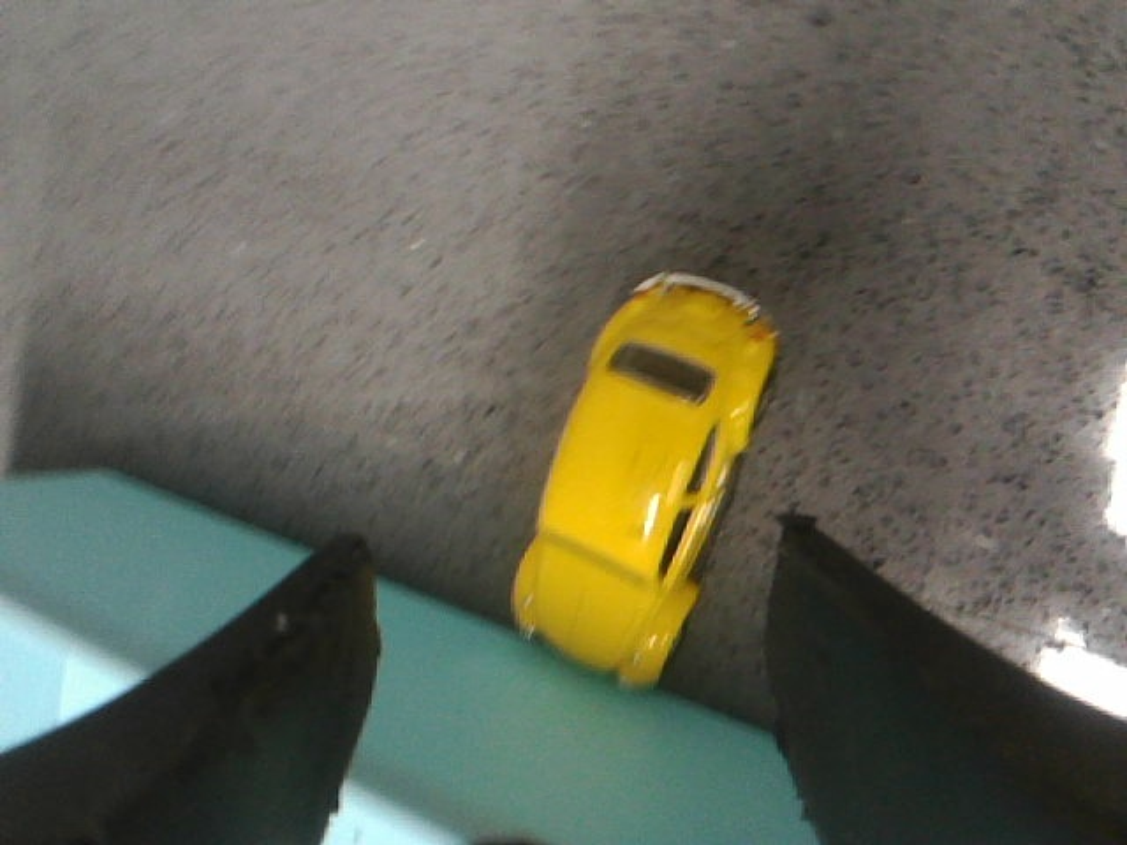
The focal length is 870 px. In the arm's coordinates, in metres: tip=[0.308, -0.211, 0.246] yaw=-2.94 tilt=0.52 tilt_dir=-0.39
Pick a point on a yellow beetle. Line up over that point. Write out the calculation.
Yellow beetle: pixel (662, 414)
Going straight down, the gripper lands at: (755, 488)
Offset right in the image ~ -0.015 m
Offset up in the image ~ 0.020 m
Image right, in the arm's axes = (cos(yaw), sin(yaw)) = (cos(-2.94), sin(-2.94)) = (-0.980, -0.200)
Image up, in the arm's axes = (-sin(yaw), cos(yaw)) = (0.200, -0.980)
Move = offset right * image right + offset up * image up = -0.015 * (-0.980, -0.200) + 0.020 * (0.200, -0.980) = (0.019, -0.017) m
Target = tip + move = (0.308, -0.211) + (0.019, -0.017) = (0.327, -0.228) m
Distance to move = sqrt(0.019**2 + (-0.017)**2) = 0.025 m
Lined up to begin with (within 0.02 m)? 0.025 >= 0.02, so no
